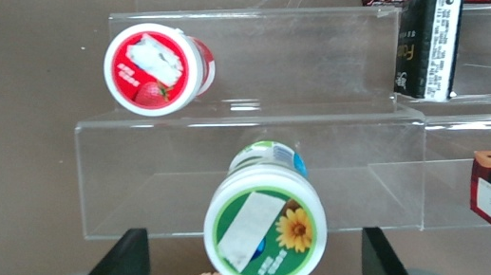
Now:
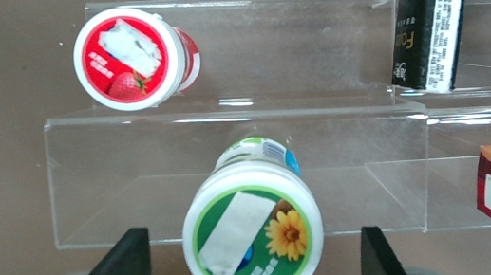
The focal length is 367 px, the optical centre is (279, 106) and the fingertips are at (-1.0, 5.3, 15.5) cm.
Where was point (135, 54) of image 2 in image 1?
[159, 65]
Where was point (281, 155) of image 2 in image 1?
[290, 158]
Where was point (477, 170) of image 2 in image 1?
[471, 174]
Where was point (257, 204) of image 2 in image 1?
[269, 203]
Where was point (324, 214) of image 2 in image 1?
[328, 212]
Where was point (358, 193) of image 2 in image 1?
[360, 193]
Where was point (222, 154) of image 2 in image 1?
[236, 156]
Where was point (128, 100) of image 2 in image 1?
[152, 107]
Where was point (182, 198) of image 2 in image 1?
[199, 195]
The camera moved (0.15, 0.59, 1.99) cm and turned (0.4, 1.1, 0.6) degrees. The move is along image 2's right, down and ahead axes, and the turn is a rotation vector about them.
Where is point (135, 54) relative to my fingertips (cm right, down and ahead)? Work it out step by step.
In image 1: (159, 65)
Lens distortion: small
With the camera's turn undone = (159, 65) rotated by (-0.4, -1.1, -0.6) degrees = (151, 69)
Shift in x = 151 - 135 = 16 px
Pixels from centre = 151 - 279 = -128 px
Depth = (focal length * move right - pixels from centre * move ahead) / shift = (367 * 0.15 - (-128) * 1.99) / 16 = (55.05 - (-254.72)) / 16 = 309.77 / 16 = 19.4 cm
Right of the camera = (x - centre x) * depth / focal length = (135 - 279) * 19.4 / 367 = -7.6 cm
Down from the camera = (y - centre y) * depth / focal length = (54 - 106) * 19.4 / 367 = -2.7 cm
From the fingertips = (right, down, depth) - fingertips = (-7.6, -2.7, 19.4) - (-1.0, 5.3, 15.5) = (-6.6, -8.0, 3.9) cm
Would closing now pinch that exact spot? no
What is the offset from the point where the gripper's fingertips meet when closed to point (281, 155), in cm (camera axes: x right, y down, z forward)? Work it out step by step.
In image 1: (290, 158)
Lens distortion: small
With the camera's turn undone = (290, 158) rotated by (-0.4, -1.1, -0.6) degrees = (284, 161)
Shift in y = 161 - 155 = 6 px, too small to triangulate
Depth by eye: about 20.2 cm
Right of the camera = (x - centre x) * depth / focal length = (281 - 279) * 20.2 / 367 = 0.1 cm
Down from the camera = (y - centre y) * depth / focal length = (155 - 106) * 20.2 / 367 = 2.7 cm
From the fingertips = (right, down, depth) - fingertips = (0.1, 2.7, 20.2) - (-1.0, 5.3, 15.5) = (1.1, -2.6, 4.7) cm
Would closing now pinch that exact spot? no
